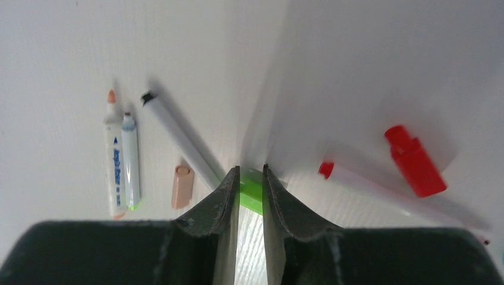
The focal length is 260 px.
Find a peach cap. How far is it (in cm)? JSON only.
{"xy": [182, 186], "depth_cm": 17.1}
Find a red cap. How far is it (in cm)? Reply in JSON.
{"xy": [414, 160], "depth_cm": 11.2}
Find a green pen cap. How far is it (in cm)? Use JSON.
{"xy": [251, 195], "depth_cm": 15.1}
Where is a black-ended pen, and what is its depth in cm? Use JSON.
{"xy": [178, 136], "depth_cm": 15.7}
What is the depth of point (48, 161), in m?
0.220
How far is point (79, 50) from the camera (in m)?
0.154
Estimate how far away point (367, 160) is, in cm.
12.7
